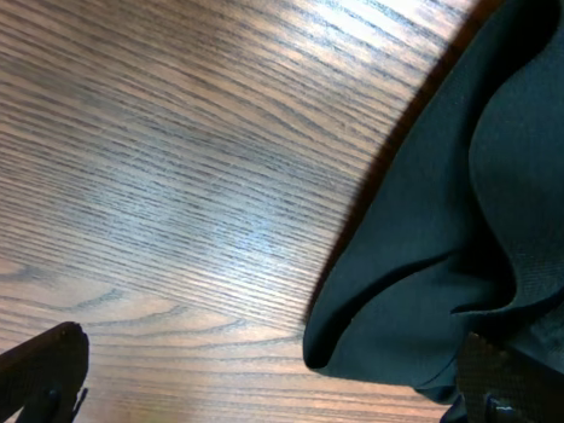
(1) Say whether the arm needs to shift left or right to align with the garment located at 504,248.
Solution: right
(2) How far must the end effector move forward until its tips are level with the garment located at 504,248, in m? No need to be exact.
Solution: 0.07
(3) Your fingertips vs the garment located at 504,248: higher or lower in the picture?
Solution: lower
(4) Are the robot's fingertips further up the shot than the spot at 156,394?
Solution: yes
